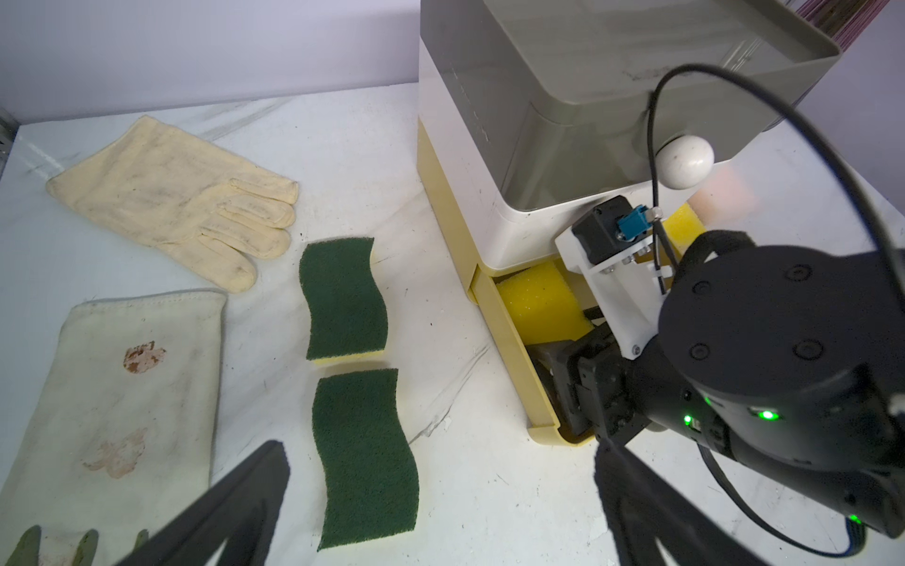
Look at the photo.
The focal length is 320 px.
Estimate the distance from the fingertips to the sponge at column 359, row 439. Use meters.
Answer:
Something like 0.182 meters.
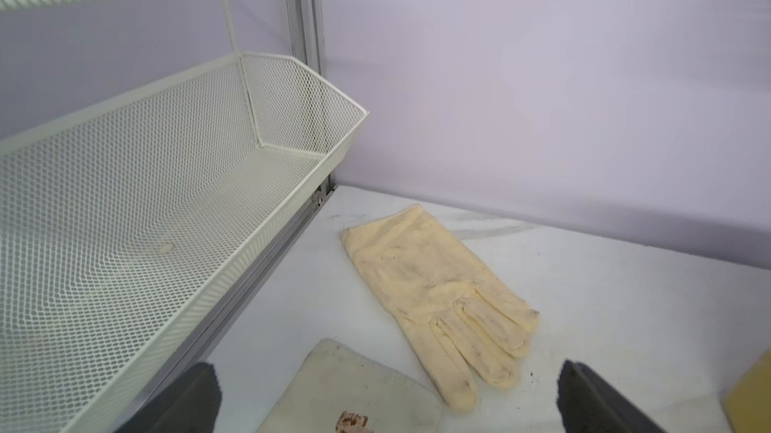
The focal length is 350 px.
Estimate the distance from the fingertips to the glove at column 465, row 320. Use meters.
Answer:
Something like 0.294 meters.
